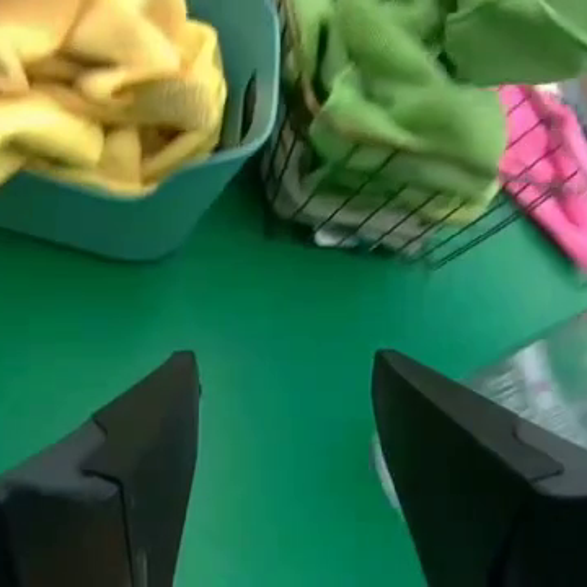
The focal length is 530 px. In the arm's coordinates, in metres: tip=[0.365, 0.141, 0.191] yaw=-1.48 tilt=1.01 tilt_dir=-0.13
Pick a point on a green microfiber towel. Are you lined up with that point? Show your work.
Green microfiber towel: pixel (519, 41)
Where the gripper would land if it went straight down: (127, 544)
Error right in the image ≈ 0.145 m
Error up in the image ≈ 0.216 m
Image right, in the arm's axes = (cos(yaw), sin(yaw)) = (cos(-1.48), sin(-1.48)) = (0.091, -0.996)
Image up, in the arm's axes = (-sin(yaw), cos(yaw)) = (0.996, 0.091)
Move = error right × image right + error up × image up = 0.145 × (0.091, -0.996) + 0.216 × (0.996, 0.091) = (0.228, -0.125) m
Target = tip + move = (0.365, 0.141) + (0.228, -0.125) = (0.593, 0.016) m
Distance to move = √(0.228² + (-0.125)²) = 0.260 m
Lined up (within 0.02 m)? 0.260 ≥ 0.02, so no
